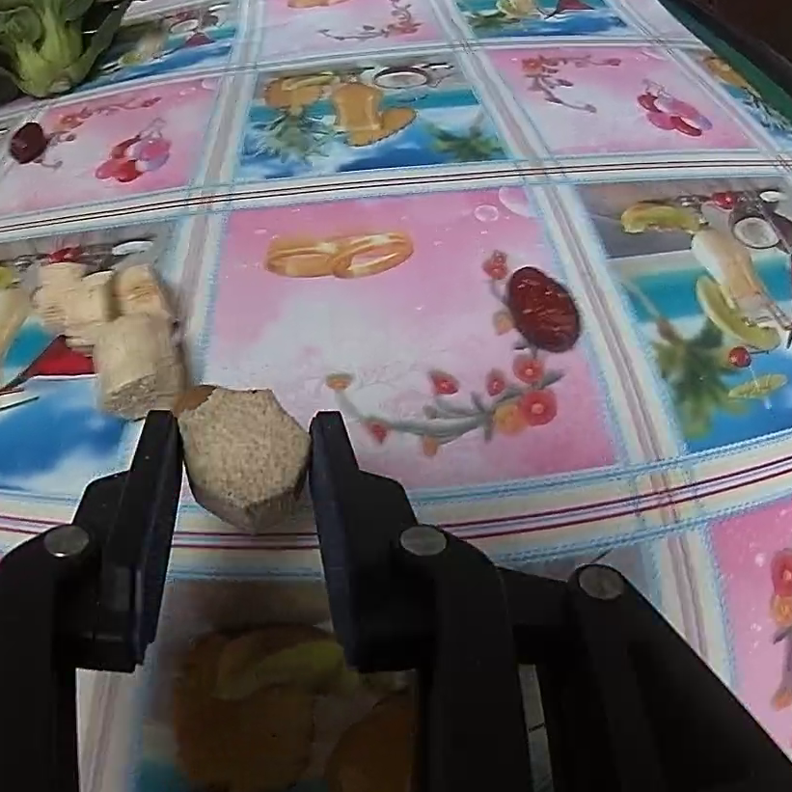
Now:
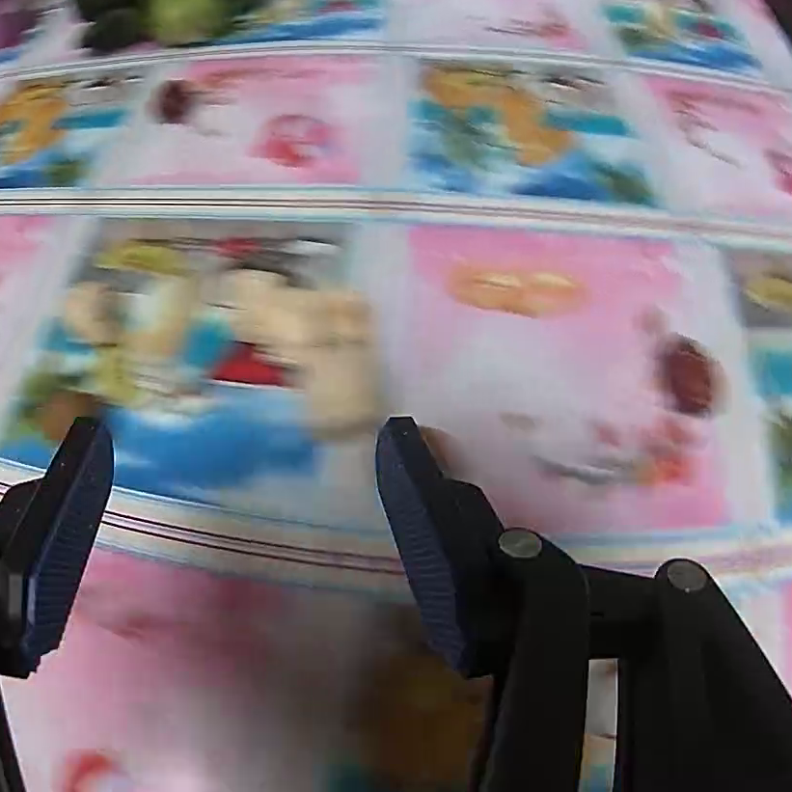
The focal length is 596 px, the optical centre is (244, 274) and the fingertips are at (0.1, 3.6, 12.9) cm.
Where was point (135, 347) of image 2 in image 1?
out of view
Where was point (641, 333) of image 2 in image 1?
[480, 276]
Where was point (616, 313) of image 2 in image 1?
[451, 261]
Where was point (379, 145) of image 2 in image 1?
[212, 150]
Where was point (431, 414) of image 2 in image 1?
[244, 381]
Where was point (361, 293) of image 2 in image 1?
[166, 279]
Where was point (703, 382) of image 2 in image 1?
[560, 314]
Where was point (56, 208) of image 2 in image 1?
out of view
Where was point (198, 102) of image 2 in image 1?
[53, 141]
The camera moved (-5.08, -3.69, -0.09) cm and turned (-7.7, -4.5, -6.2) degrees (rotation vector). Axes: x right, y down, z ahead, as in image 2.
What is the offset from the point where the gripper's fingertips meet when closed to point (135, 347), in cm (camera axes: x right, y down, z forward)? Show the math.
Same point in image 1: out of view, so can't triangulate
Estimated depth ≈ 22.6 cm
Right of the camera = (x − centre x) × depth / focal length = (135 − 244) × 22.6 / 596 = -4.1 cm
Down from the camera = (y − centre y) × depth / focal length = (347 − 274) × 22.6 / 596 = 2.8 cm
Offset = (right, down, depth) − fingertips = (-4.1, 2.8, 22.6) − (0.1, 3.6, 12.9) = (-4.2, -0.8, 9.7) cm
Would the fingertips close on that exact spot? no
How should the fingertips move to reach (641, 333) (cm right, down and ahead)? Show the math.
Same point in image 1: (480, 276)
Lens distortion: too large to triangulate
Estimated depth ≈ 18.6 cm
Right of the camera ≈ 14.8 cm
Down from the camera ≈ 2.2 cm
Offset = (right, down, depth) − fingertips = (14.8, 2.2, 18.6) − (0.1, 3.6, 12.9) = (14.7, -1.4, 5.7) cm
Would the fingertips close on that exact spot? no
